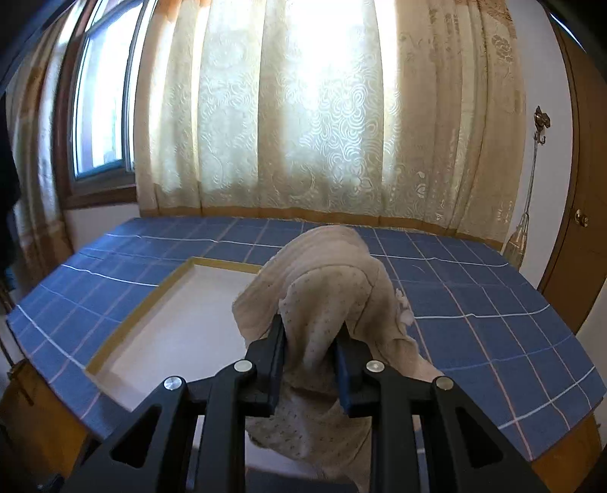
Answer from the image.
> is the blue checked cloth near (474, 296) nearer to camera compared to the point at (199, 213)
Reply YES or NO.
YES.
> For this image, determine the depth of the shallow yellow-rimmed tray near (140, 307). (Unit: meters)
0.238 m.
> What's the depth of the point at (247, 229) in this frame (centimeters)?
53.4 cm.
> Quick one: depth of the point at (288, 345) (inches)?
3.7 in.
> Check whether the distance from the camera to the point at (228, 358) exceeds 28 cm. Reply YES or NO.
NO.
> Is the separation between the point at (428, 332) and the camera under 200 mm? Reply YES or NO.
NO.
